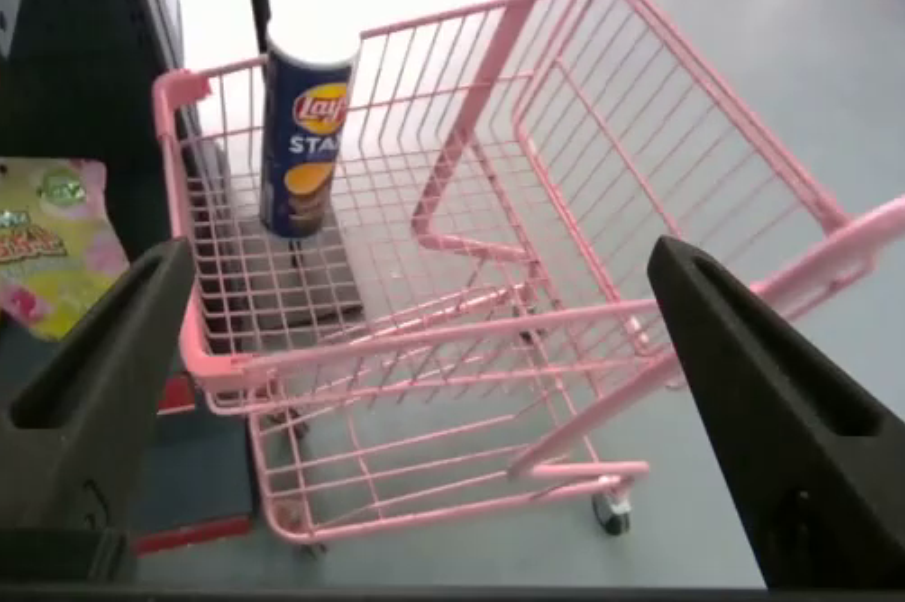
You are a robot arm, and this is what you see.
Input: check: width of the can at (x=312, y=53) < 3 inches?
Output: yep
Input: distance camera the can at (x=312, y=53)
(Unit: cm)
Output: 42.2 centimeters
